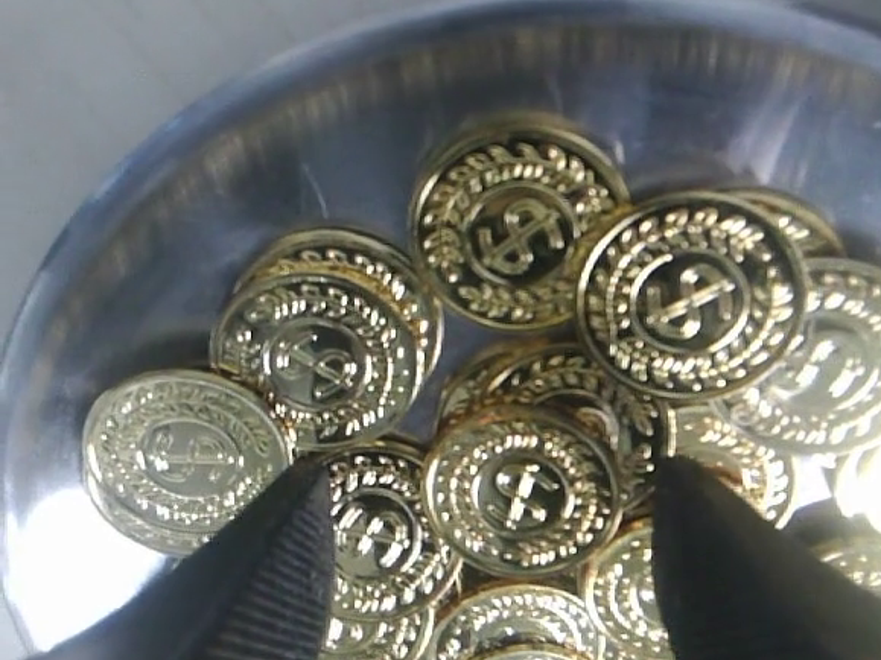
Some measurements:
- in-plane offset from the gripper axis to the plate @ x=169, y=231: left: 5.1 centimeters; up: 4.4 centimeters
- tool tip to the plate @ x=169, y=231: 6.9 centimeters
